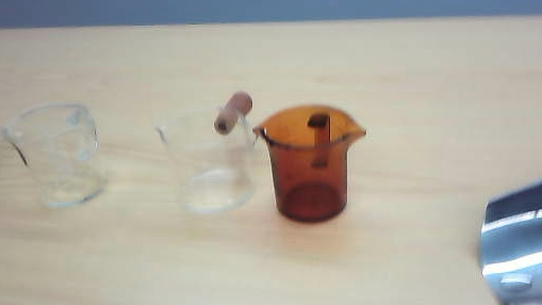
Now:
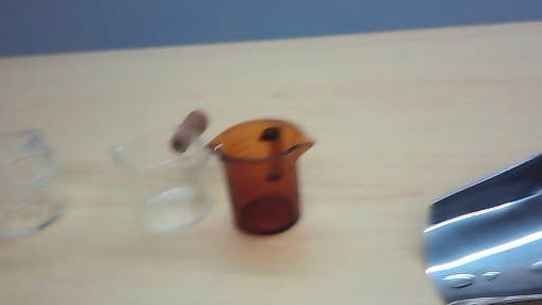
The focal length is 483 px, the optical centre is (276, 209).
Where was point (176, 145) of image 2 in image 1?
[220, 126]
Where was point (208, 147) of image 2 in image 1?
[254, 131]
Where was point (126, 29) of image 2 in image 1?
[169, 7]
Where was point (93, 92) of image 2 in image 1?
[135, 68]
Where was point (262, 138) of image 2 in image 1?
[309, 124]
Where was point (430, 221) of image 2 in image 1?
[488, 219]
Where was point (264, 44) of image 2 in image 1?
[309, 28]
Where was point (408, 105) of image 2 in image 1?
[460, 97]
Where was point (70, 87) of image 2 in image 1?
[113, 63]
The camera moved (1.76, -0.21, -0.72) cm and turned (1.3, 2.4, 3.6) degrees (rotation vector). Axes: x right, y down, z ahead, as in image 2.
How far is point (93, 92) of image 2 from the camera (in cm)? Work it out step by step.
In image 1: (135, 68)
Lens distortion: small
Corrected for the turn = (135, 68) rotated by (-1.3, -2.4, -3.6) degrees = (105, 88)
Disparity in x = 105 − 93 = 12 px
Pixels from centre = 105 − 276 = -171 px
Depth = (focal length × move right − pixels from centre × move ahead) ÷ disparity = (483 × 1.76 − (-171) × (-0.72)) ÷ 12 = (850.08 − 123.12) ÷ 12 = 726.96 ÷ 12 = 60.6 cm
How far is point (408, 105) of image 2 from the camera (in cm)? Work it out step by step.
In image 1: (460, 97)
Lens distortion: small
Corrected for the turn = (460, 97) rotated by (-1.3, -2.4, -3.6) degrees = (429, 100)
Disparity in x = 429 − 408 = 21 px
Pixels from centre = 429 − 276 = 153 px
Depth = (focal length × move right − pixels from centre × move ahead) ÷ disparity = (483 × 1.76 − 153 × (-0.72)) ÷ 21 = (850.08 − (-110.16)) ÷ 21 = 960.24 ÷ 21 = 45.7 cm
